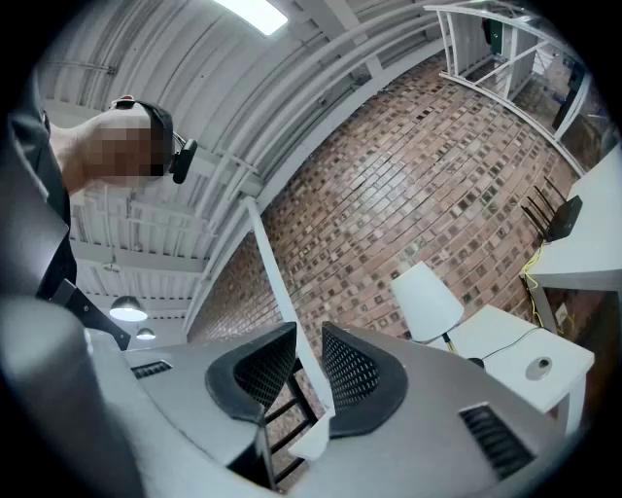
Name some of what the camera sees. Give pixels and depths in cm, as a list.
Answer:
- lamp (428, 302): 29.8 cm

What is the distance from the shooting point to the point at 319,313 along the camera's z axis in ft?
3.27

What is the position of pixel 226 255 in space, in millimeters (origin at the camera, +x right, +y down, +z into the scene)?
(-1261, 80, 2025)

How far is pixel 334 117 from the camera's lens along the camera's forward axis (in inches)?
45.65

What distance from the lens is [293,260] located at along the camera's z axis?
121.2 cm

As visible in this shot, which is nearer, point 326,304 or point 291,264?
point 326,304

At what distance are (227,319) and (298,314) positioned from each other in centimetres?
142.4

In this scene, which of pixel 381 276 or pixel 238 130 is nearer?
pixel 381 276

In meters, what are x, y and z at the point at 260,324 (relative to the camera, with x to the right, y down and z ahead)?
(-0.515, 0.765, 1.374)

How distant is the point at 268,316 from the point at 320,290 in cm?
65.7

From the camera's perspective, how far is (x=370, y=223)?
870 mm

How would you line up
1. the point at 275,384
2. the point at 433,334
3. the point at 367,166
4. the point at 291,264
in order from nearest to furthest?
1. the point at 275,384
2. the point at 433,334
3. the point at 367,166
4. the point at 291,264

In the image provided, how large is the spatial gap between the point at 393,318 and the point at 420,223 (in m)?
0.55

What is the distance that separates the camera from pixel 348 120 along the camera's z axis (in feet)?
3.49

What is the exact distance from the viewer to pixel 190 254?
2.32 metres

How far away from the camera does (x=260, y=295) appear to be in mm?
1423

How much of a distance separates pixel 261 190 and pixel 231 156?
616 millimetres

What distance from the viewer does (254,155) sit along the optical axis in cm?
123.7
